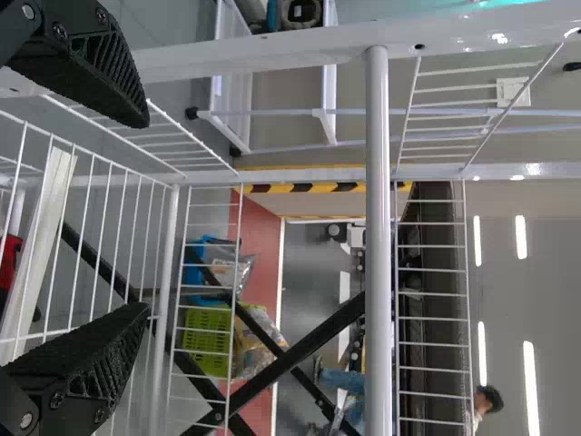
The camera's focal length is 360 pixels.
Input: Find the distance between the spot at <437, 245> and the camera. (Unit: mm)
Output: The spot at <437, 245> sits about 393 millimetres away.
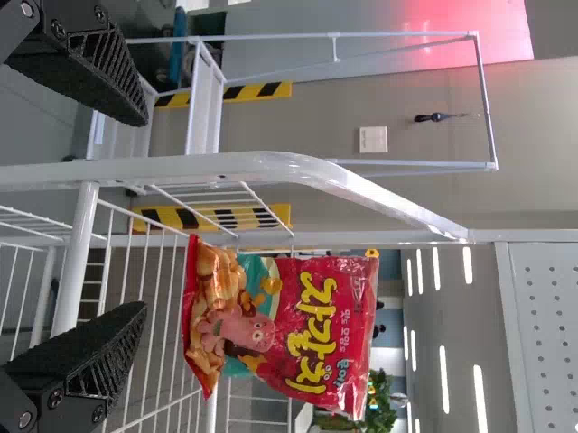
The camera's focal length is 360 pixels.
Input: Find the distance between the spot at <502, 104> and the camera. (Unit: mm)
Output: The spot at <502, 104> sits about 1490 millimetres away.
